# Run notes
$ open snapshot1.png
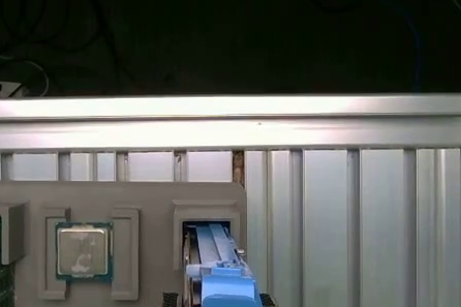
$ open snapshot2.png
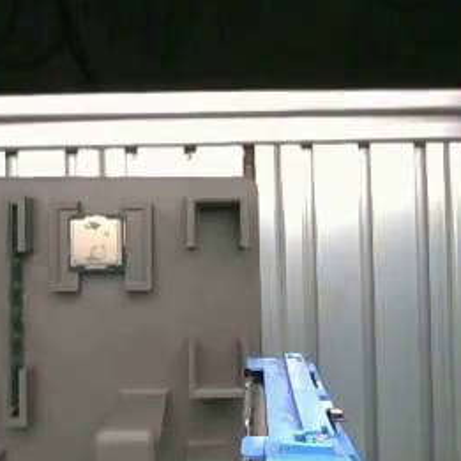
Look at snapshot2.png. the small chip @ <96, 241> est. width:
3.4 centimetres
